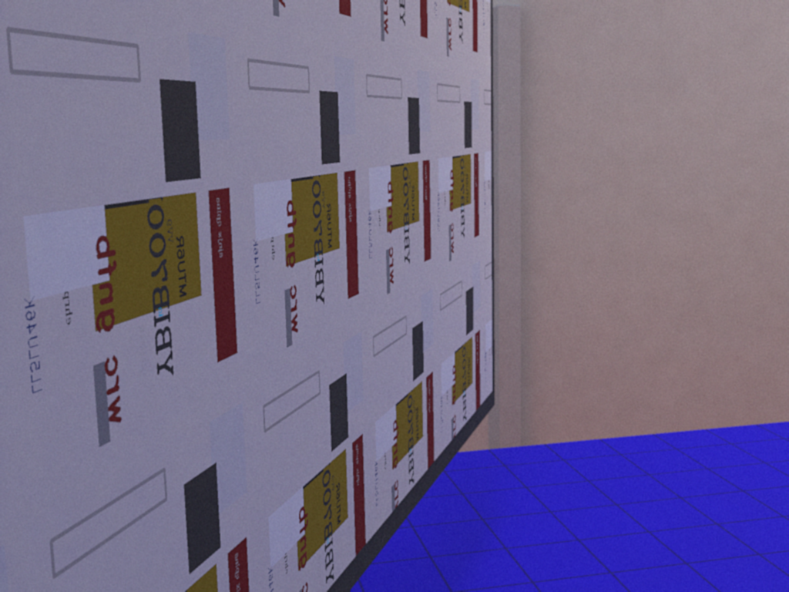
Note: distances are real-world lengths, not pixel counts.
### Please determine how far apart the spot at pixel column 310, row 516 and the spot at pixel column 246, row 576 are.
around 4.7 cm

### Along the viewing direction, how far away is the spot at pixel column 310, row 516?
around 32.3 cm

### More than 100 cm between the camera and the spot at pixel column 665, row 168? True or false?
true

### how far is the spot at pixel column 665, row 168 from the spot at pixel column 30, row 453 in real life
around 249.6 cm

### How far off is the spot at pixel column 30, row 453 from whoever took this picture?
around 18.8 cm

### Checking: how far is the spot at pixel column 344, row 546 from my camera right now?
around 35.5 cm

